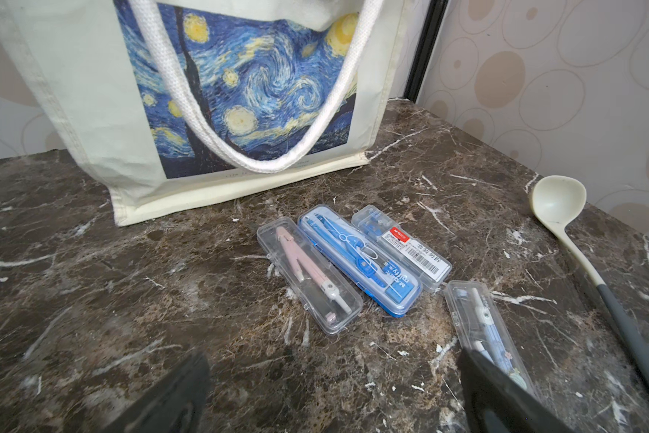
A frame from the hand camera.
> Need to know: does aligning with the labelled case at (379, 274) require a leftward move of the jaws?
no
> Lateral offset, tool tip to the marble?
left 21.1 centimetres
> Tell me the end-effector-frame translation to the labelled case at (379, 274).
right 4.9 centimetres, down 7.5 centimetres and forward 14.9 centimetres
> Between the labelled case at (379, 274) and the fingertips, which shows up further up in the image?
the labelled case at (379, 274)
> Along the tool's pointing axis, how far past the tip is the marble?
11.0 centimetres
